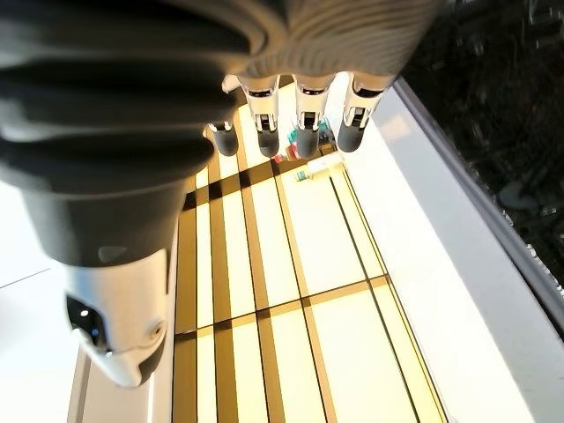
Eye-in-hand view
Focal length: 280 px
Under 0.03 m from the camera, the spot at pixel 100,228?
No
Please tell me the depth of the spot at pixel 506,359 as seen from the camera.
0.179 m
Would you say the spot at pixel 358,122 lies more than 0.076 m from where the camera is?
Yes
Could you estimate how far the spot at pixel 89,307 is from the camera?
0.077 m
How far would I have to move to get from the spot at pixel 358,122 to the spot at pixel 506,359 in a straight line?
0.181 m
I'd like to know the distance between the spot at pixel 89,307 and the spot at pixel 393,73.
0.116 m
